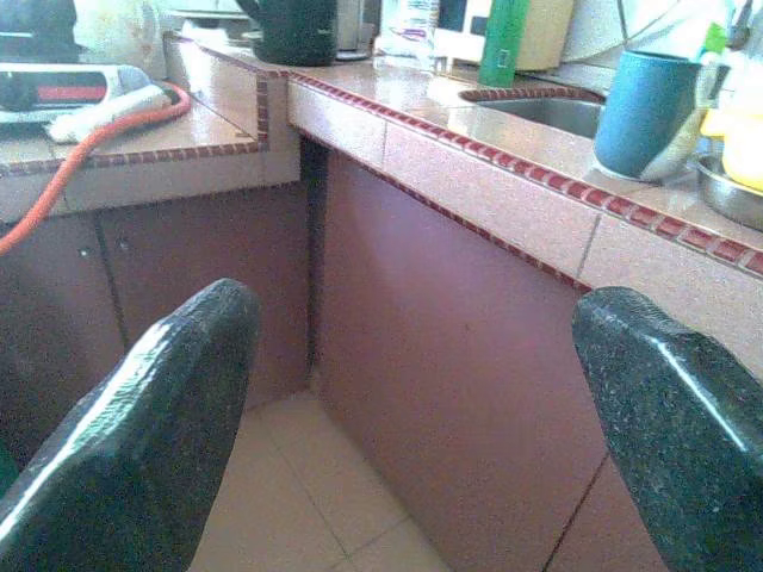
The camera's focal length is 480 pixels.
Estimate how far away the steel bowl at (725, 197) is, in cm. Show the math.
Real span ≈ 2.4 cm
Edge pixels: (715, 209), (738, 184)
Span in pixels = √((738 − 715)² + (209 − 184)²) = 34 px
Distance from the camera = focal length × real span / span in pixels = 480 × 2.4 / 34 = 33.9 cm
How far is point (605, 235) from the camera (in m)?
0.359
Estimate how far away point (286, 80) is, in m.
0.732
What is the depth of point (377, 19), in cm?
115.4
